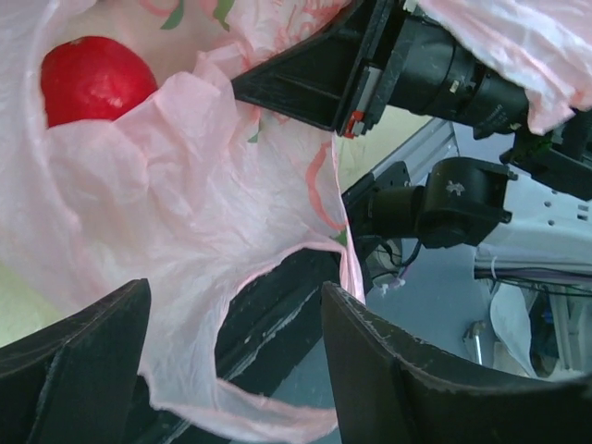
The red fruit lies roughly fifteen centimetres from the fingertips.
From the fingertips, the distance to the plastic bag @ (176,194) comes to eleven centimetres.
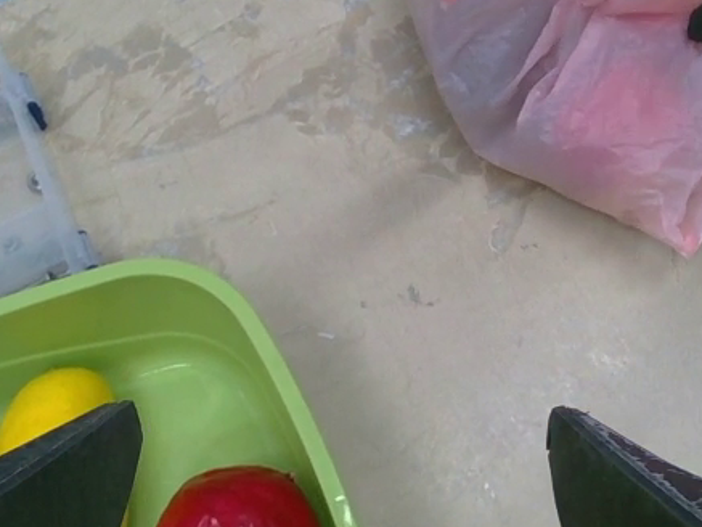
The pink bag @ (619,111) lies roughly twenty-five centimetres from the fingertips.
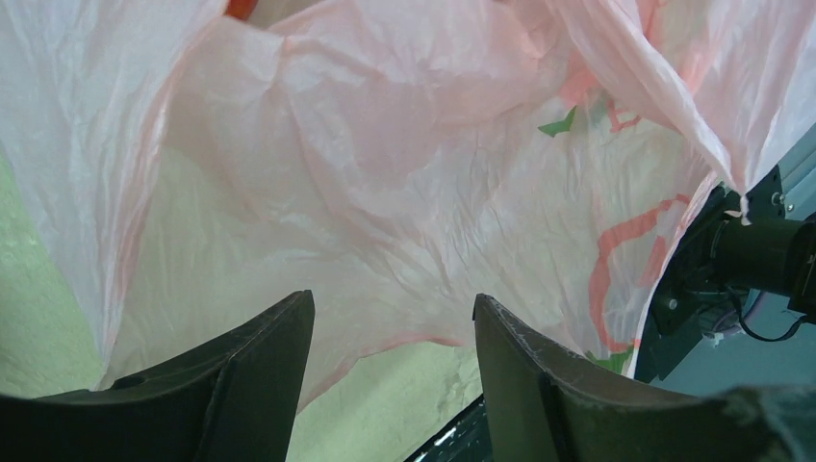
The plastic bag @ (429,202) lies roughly ten centimetres from the fingertips.
